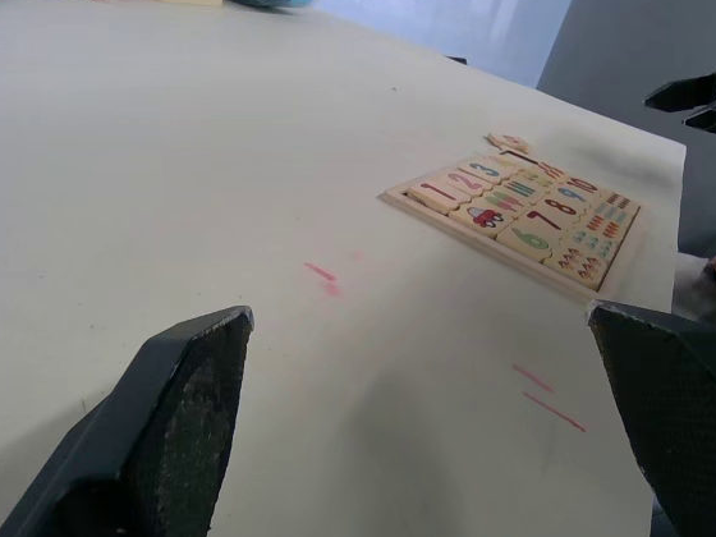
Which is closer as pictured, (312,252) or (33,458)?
(33,458)

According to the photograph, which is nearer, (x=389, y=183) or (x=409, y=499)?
(x=409, y=499)

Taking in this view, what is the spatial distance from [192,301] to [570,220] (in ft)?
0.803

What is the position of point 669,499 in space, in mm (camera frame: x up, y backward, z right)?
(-36, -75, 48)

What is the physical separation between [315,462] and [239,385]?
0.130ft

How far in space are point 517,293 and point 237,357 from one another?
6.36 inches

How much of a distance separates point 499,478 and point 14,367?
0.417ft

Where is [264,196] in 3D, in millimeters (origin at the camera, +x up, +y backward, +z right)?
(34, -238, -44)

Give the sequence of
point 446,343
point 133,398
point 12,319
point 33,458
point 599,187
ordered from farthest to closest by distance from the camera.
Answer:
point 599,187, point 446,343, point 12,319, point 33,458, point 133,398

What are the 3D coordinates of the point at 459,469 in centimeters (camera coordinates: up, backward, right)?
(-5.4, -13.4, 2.7)

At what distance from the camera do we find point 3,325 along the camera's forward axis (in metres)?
0.134

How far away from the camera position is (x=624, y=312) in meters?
0.090

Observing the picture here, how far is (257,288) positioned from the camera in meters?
0.177

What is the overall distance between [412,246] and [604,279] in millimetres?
106

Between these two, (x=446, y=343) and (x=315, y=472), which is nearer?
(x=315, y=472)

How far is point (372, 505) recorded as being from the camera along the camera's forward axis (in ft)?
0.388

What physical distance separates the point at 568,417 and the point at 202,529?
5.04 inches

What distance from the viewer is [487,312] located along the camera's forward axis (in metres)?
0.204

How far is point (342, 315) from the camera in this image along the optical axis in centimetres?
17.7

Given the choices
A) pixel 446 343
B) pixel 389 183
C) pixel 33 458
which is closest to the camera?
pixel 33 458

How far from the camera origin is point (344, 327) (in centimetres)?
17.2

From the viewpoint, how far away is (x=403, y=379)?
158 millimetres

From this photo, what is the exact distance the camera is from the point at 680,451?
0.235ft
